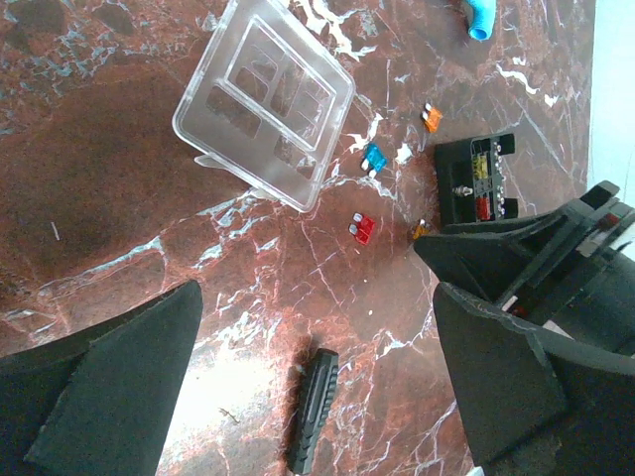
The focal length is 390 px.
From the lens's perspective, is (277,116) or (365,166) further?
(365,166)

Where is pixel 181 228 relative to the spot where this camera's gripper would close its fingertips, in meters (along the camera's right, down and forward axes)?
(-0.059, -0.023, 0.034)

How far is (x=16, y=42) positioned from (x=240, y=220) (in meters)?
0.113

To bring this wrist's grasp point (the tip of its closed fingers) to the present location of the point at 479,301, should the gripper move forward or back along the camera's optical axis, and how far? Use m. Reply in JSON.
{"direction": "back", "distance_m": 0.030}

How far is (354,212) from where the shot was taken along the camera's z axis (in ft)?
0.868

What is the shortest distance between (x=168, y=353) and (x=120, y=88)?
0.115m

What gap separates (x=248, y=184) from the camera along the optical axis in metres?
0.207

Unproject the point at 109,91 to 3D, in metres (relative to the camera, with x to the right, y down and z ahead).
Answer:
(-0.087, -0.061, 0.160)

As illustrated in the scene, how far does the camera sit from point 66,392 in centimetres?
7.2

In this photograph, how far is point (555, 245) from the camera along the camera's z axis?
0.679 feet

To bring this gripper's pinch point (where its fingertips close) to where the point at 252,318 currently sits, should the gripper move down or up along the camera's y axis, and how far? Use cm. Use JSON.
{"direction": "down", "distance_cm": 2.6}

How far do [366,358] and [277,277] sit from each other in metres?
0.105

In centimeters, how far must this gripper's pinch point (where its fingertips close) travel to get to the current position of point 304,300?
9.1

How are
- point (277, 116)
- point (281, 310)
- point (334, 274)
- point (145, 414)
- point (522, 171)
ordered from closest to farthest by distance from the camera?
point (145, 414)
point (277, 116)
point (281, 310)
point (334, 274)
point (522, 171)

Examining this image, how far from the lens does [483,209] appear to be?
331 mm

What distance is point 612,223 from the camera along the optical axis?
19.9 centimetres

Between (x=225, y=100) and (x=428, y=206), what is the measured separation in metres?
0.205

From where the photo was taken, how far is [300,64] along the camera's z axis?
0.200 meters

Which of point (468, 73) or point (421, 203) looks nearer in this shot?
point (421, 203)

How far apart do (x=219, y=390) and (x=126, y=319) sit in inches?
4.55

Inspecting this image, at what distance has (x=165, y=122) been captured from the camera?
176mm

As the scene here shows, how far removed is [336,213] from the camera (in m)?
0.253

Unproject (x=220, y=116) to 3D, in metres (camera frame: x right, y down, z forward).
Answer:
(-0.044, -0.054, 0.172)

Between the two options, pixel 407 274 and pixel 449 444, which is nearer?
pixel 407 274

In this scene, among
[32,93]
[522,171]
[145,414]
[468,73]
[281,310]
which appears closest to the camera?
[145,414]

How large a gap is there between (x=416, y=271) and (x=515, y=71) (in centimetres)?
27.8

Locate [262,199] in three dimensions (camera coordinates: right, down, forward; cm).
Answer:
(-3.1, -2.2, 21.4)
